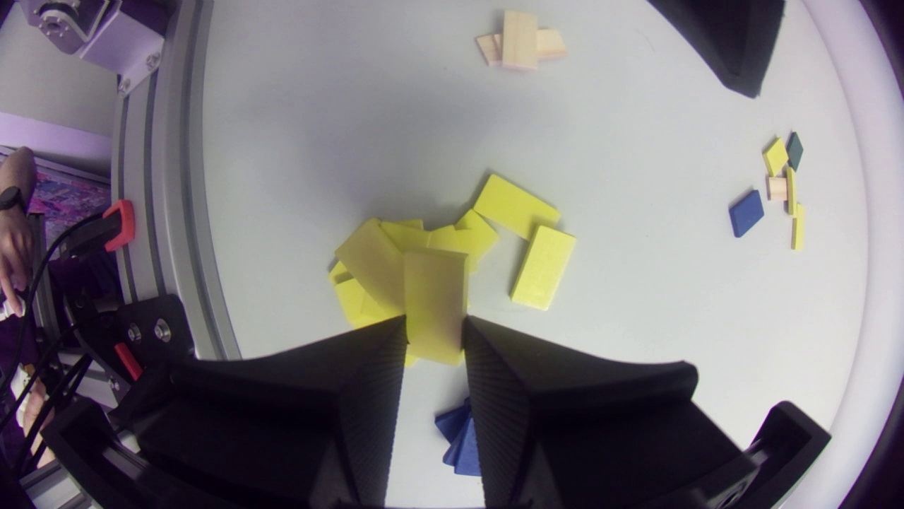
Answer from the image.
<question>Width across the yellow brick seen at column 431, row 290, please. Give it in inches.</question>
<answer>1.0 in</answer>
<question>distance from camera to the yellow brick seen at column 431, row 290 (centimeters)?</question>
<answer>12.3 cm</answer>
